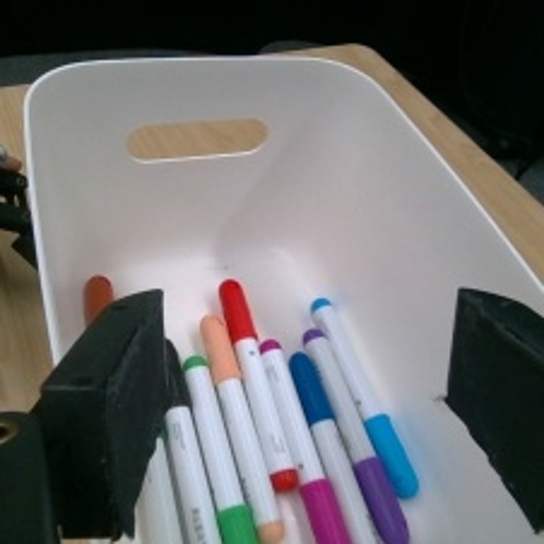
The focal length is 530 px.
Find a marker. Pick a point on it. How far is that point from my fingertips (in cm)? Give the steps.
Where the fingertips would meet: at (305, 319), depth ≈ 11.2 cm
Marker: at (237, 318), depth ≈ 32.3 cm
Ahead = object depth - fingertip depth = 32.3 - 11.2 = 21.1 cm
Right of the fingertips ≈ -2.5 cm
Down from the fingertips ≈ 1.2 cm
Distance = √(ahead² + right² + down²) = √(21.1² + (-2.5)² + 1.2²) = 21.3 cm
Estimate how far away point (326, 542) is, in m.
0.259
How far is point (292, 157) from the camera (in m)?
0.329
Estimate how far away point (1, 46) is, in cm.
130.1
